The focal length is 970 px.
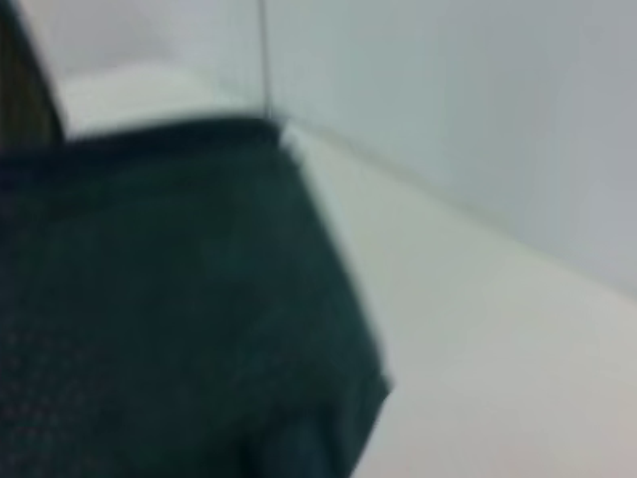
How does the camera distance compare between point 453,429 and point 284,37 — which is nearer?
point 453,429

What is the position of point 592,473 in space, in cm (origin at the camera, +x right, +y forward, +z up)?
(9.4, 33.9, -8.1)

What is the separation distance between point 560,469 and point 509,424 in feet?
0.088

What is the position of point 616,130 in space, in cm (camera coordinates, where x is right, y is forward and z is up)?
(12.7, 41.0, 4.6)

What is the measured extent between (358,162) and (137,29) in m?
0.285

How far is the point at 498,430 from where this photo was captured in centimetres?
35.7

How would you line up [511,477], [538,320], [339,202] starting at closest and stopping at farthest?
[511,477]
[538,320]
[339,202]

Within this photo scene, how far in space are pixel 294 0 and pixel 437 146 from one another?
0.426ft

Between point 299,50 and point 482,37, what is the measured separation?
0.522 feet

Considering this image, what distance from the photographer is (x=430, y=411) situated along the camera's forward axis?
1.207 feet

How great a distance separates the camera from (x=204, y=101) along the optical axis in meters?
0.644

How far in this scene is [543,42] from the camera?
42.3 centimetres

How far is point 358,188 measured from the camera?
52.2 cm

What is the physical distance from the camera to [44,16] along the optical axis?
888 mm

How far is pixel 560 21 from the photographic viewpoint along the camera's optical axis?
1.344ft

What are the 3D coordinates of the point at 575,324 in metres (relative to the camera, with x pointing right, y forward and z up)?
(0.108, 0.412, -0.036)

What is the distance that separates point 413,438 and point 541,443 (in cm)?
4.6

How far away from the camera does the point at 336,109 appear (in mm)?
578

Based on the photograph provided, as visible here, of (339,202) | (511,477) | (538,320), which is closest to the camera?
(511,477)

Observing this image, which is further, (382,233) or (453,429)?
(382,233)

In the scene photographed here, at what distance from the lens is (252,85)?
2.117 ft

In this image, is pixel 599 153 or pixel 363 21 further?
pixel 363 21

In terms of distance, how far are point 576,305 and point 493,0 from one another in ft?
0.465
